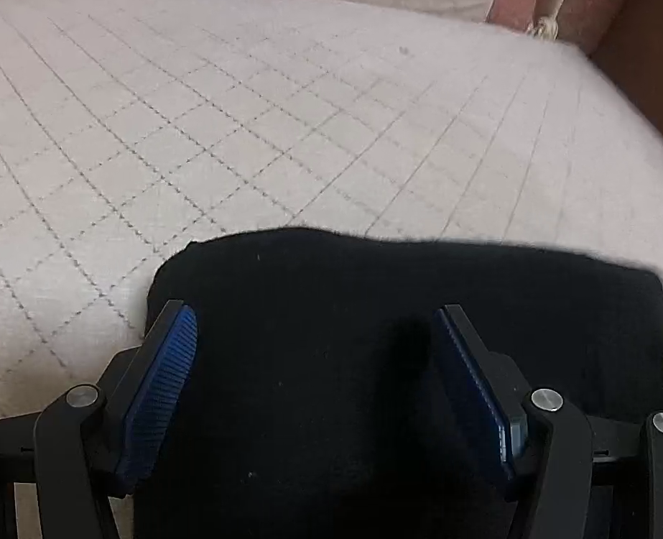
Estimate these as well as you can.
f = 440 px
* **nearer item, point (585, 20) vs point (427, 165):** point (427, 165)
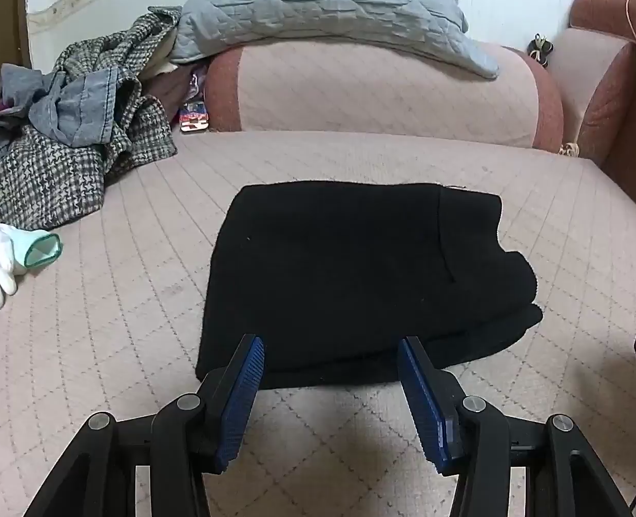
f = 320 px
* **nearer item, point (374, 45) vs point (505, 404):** point (505, 404)
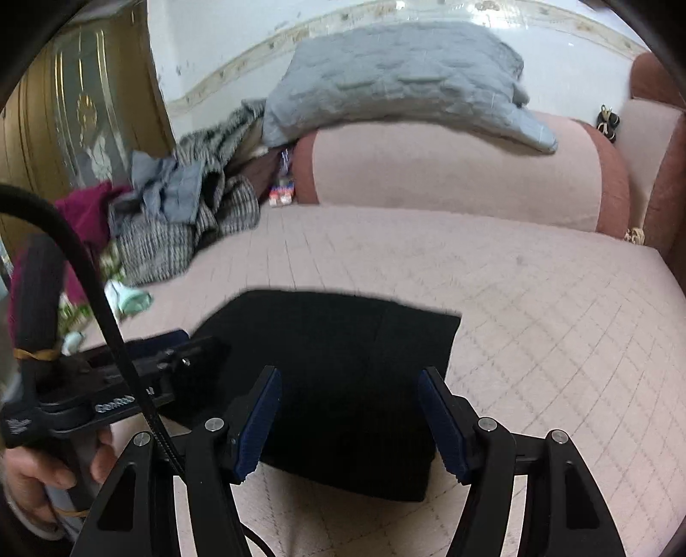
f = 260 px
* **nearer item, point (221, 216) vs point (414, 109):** point (414, 109)
